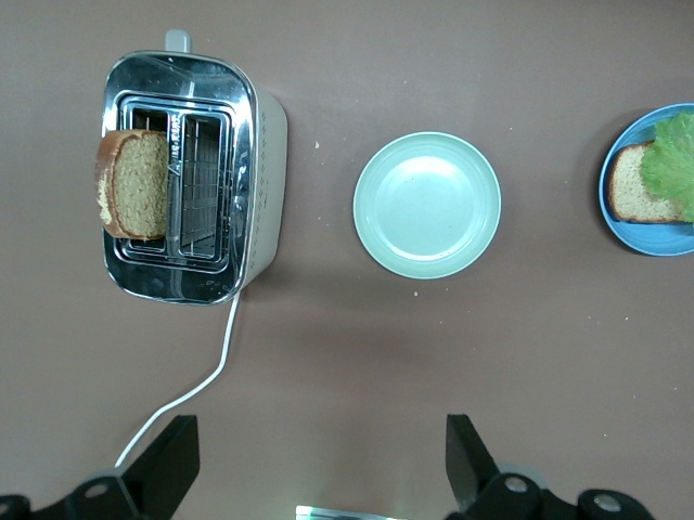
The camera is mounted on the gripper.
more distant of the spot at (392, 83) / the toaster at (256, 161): The spot at (392, 83)
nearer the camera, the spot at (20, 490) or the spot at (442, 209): The spot at (442, 209)
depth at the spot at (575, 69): 548 mm
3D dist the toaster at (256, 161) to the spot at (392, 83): 249 mm
